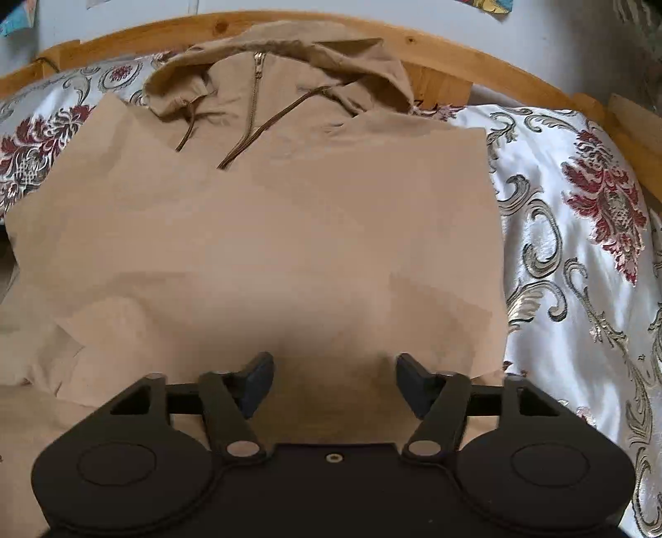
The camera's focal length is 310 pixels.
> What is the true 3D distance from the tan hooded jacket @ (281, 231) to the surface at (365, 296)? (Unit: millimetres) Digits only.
86
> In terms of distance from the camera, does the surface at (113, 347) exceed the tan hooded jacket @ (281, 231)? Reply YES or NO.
NO
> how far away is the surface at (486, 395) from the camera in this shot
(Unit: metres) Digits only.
0.080
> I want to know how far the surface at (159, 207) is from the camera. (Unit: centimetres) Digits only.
24.1
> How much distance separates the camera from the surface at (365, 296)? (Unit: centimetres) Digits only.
20.6
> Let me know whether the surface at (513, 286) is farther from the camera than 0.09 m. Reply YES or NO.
YES
